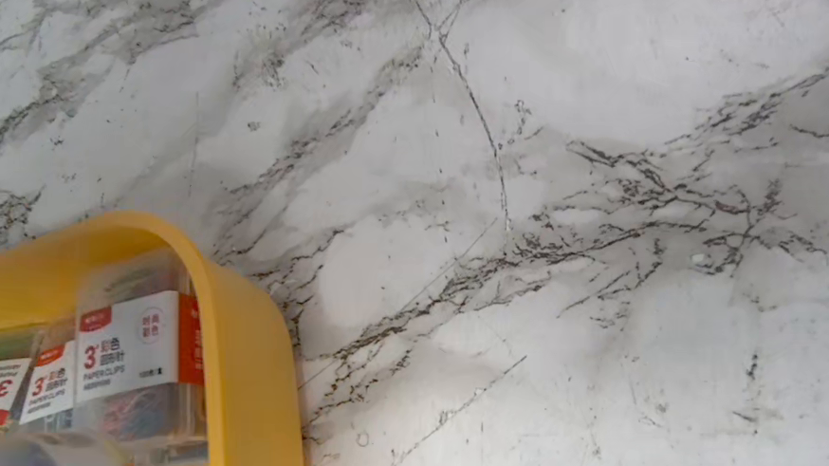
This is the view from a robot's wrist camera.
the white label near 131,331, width 3.2 cm
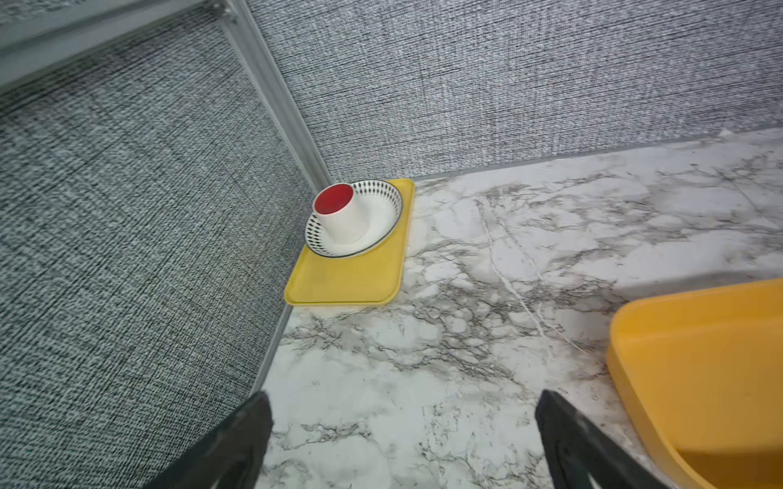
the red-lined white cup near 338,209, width 7.7 cm
